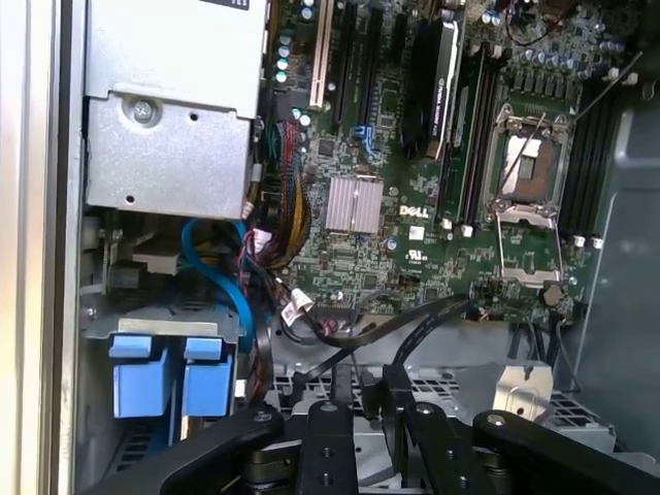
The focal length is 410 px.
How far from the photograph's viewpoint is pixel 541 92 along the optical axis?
13.68 inches

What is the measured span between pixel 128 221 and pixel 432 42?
0.727ft

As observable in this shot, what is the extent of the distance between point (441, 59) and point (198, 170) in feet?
0.58

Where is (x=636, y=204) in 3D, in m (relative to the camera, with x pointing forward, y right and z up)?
(0.358, 0.272, 0.042)

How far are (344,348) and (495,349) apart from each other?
167mm

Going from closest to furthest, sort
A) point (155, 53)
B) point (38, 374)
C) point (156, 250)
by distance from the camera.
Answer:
point (155, 53) < point (156, 250) < point (38, 374)

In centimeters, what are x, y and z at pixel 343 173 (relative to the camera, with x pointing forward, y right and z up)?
(32.9, 1.1, 6.3)

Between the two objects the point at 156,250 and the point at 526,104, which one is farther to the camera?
the point at 526,104

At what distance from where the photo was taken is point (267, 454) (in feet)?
0.34

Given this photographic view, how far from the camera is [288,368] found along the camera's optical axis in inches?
14.09

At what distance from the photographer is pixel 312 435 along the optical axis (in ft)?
0.32

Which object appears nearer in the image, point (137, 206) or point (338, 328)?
point (137, 206)

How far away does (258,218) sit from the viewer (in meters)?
0.31

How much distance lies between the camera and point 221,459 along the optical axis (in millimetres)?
95

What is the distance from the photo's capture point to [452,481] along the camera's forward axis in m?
0.08

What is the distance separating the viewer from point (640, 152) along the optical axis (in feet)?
1.18

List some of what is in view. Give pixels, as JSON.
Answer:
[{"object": "black disk wire", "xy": [426, 323]}, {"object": "blue cable", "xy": [222, 284]}]

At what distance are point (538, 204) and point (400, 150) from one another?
14.1cm
